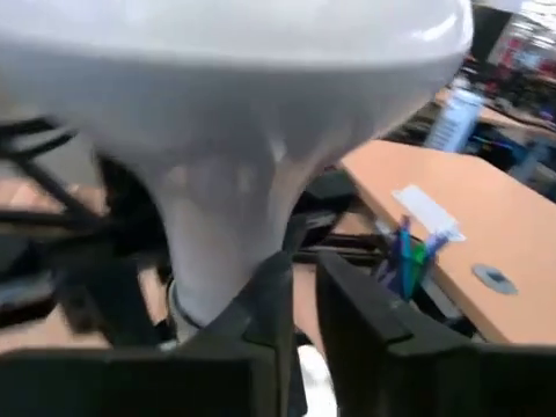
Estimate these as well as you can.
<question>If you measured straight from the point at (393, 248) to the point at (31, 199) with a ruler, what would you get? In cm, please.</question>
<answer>60.9</answer>
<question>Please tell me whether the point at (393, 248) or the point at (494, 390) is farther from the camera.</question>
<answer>point at (393, 248)</answer>
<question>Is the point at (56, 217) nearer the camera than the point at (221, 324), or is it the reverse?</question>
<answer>point at (221, 324)</answer>
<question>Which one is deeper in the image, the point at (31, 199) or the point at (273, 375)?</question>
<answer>point at (31, 199)</answer>
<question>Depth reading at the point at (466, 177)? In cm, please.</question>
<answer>113.2</answer>
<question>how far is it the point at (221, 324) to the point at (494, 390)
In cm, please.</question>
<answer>4.2</answer>
